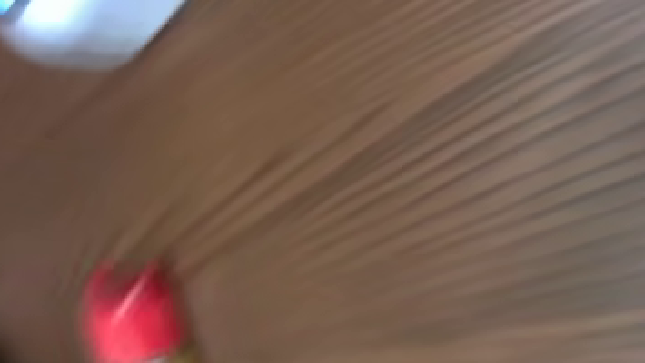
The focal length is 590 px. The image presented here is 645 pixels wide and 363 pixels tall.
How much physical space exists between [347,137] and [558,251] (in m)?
0.12

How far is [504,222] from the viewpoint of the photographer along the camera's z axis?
25.3 cm

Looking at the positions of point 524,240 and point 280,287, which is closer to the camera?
point 524,240

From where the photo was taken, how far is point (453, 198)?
0.872 feet

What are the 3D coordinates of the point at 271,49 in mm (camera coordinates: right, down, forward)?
(-25, -67, 313)

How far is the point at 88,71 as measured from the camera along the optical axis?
0.41 meters

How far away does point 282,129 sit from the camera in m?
0.32

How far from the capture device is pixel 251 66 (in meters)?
0.32

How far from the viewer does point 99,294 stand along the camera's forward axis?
0.44 meters

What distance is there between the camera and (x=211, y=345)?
40.9 cm

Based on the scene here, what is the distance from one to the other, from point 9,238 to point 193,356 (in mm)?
233

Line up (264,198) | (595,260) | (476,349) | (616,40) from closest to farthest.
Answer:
1. (616,40)
2. (595,260)
3. (476,349)
4. (264,198)

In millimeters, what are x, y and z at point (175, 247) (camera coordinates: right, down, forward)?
(-97, 45, 405)

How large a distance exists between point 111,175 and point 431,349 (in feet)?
0.85

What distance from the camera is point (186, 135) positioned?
37.0 cm

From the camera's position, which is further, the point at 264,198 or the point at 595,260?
the point at 264,198

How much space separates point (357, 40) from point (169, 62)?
0.439 feet

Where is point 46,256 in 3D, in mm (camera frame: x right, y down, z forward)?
(-229, 64, 519)

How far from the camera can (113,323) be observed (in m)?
0.41

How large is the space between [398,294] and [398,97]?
0.10m

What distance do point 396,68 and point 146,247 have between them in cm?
24.1

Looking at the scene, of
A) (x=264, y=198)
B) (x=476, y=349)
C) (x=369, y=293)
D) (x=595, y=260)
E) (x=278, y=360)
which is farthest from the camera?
(x=278, y=360)

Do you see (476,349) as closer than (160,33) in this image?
Yes
